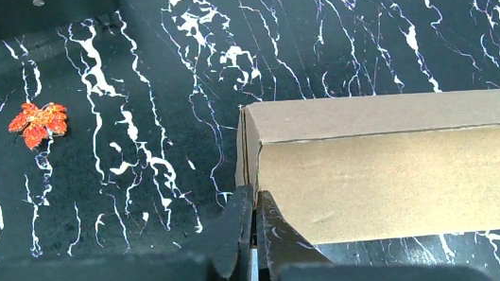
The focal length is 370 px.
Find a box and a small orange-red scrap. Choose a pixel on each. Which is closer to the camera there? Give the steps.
Box: at (391, 166), depth ~ 15.8 cm
Small orange-red scrap: at (39, 123), depth ~ 31.6 cm
Depths: 15.8 < 31.6
Answer: box
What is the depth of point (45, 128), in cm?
32.1
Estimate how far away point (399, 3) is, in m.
0.398
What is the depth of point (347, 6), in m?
0.389
